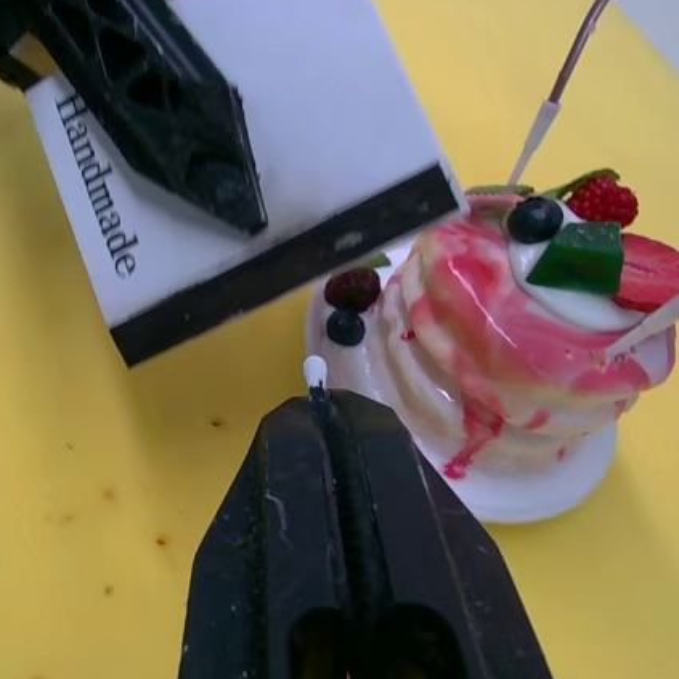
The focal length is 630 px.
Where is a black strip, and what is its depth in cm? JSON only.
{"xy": [422, 198], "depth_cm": 13.5}
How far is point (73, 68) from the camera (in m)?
0.13
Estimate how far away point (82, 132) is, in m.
0.14
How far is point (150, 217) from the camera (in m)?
0.14
